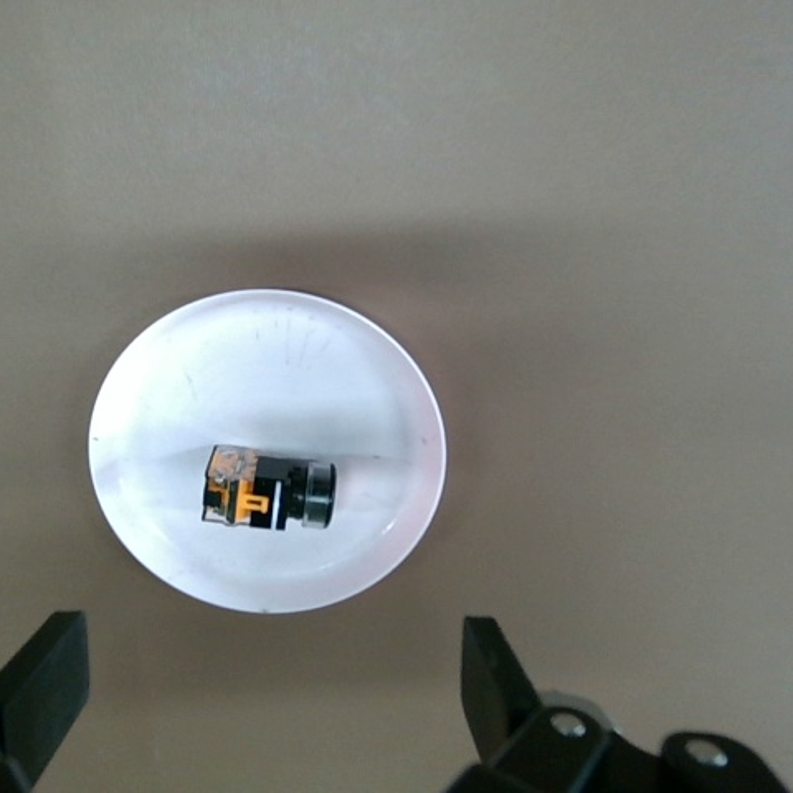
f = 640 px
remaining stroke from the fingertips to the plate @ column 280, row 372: 18cm.
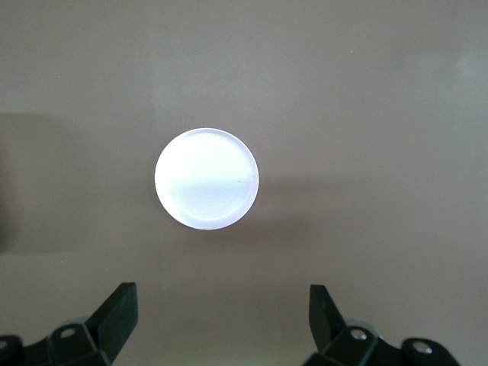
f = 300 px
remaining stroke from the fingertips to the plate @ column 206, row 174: 38cm.
